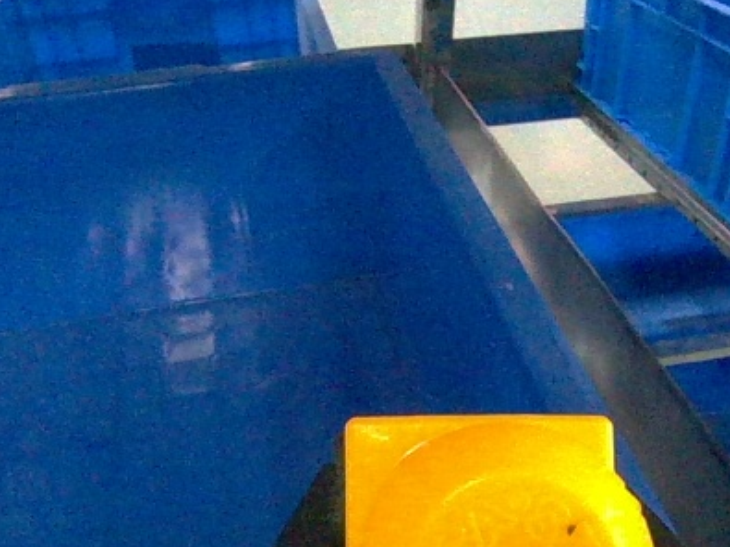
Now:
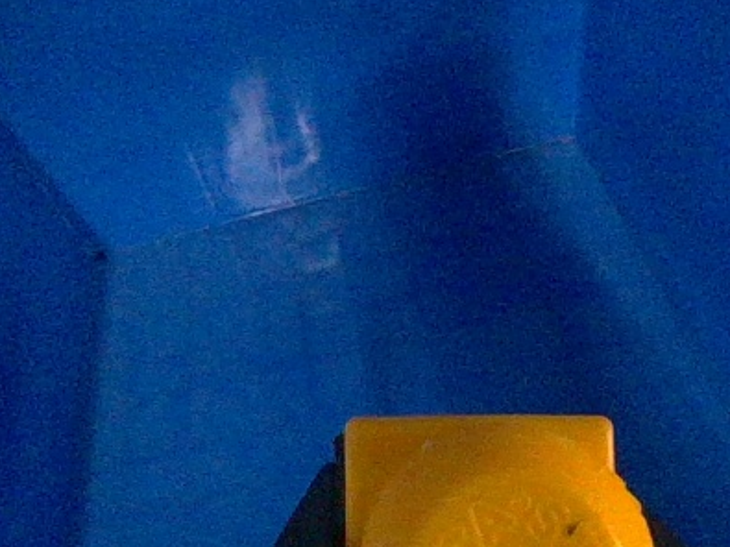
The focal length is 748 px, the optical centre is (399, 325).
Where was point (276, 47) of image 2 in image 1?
[121, 182]
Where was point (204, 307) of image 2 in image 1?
[35, 391]
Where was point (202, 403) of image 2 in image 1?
[15, 472]
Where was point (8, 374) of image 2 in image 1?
out of view
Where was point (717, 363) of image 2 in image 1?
hidden
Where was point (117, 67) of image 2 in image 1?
out of view
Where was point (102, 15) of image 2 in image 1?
out of view
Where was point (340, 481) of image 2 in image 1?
on the gripper
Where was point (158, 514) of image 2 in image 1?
out of view
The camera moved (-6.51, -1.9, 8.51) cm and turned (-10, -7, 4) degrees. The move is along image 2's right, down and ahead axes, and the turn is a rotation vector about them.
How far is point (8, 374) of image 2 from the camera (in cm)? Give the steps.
Same point in image 1: out of view, so can't triangulate
Depth ≈ 34.1 cm
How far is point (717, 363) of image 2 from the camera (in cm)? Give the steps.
Same point in image 1: hidden, so can't triangulate
Depth ≈ 33.5 cm
